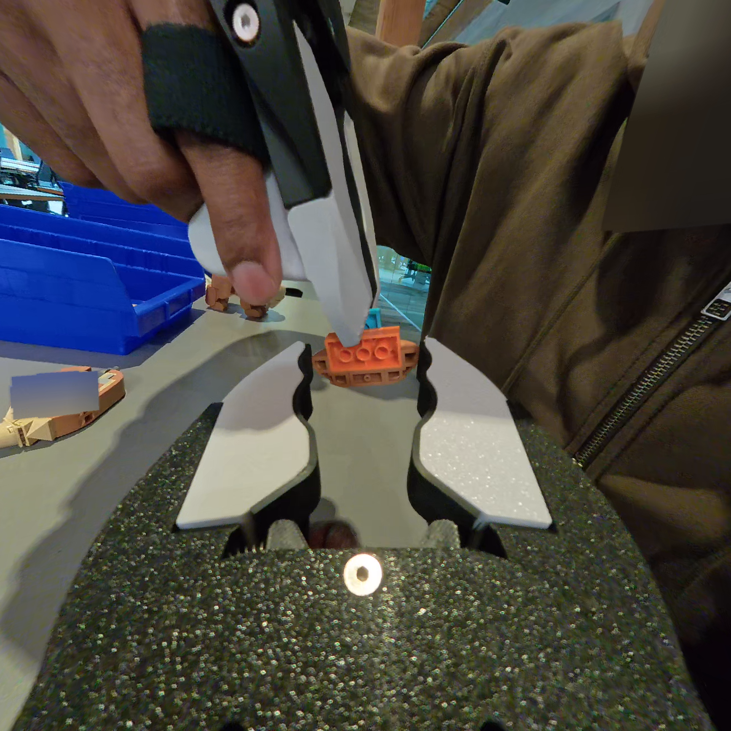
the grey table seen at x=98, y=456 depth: 20.5 centimetres.
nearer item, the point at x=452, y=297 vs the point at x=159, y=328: The point at x=452, y=297.
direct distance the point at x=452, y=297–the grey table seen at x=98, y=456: 31.6 centimetres.
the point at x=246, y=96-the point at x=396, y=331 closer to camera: The point at x=246, y=96.
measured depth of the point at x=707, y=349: 16.7 centimetres.
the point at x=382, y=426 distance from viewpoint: 30.4 centimetres.
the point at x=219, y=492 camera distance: 6.7 centimetres.
